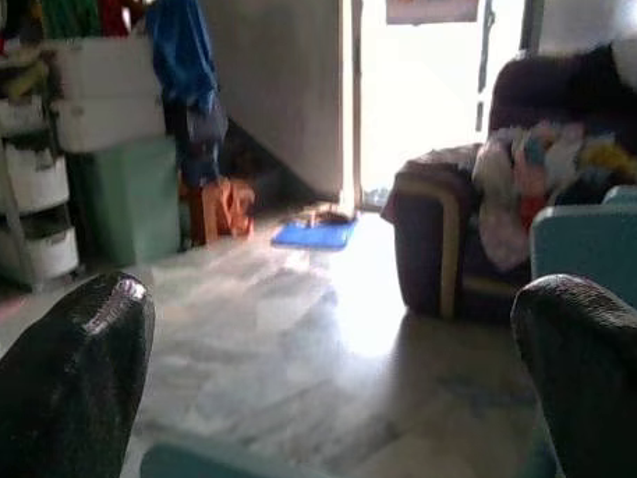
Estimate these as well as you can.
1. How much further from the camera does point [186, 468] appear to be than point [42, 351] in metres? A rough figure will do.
roughly 0.37 meters
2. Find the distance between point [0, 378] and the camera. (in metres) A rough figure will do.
roughly 0.07 meters
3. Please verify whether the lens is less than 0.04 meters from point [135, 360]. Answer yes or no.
no
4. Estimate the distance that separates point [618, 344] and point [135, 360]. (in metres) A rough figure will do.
roughly 0.07 meters
